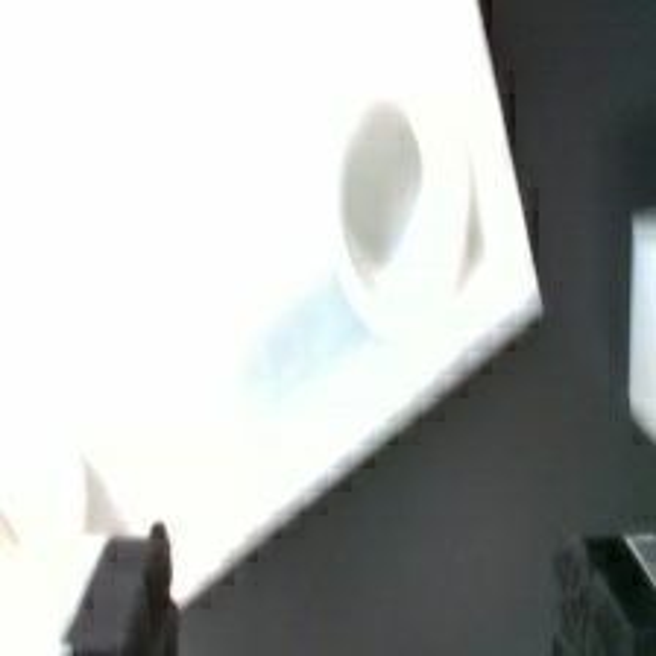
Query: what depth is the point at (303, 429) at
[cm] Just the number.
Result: 15.2
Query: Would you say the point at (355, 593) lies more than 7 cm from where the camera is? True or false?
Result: True
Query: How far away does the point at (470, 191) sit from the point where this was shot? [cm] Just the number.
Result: 14.5
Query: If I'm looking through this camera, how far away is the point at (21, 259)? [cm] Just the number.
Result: 13.9
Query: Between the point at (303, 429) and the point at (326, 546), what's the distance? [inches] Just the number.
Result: 0.9
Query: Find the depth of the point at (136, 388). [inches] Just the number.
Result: 5.8
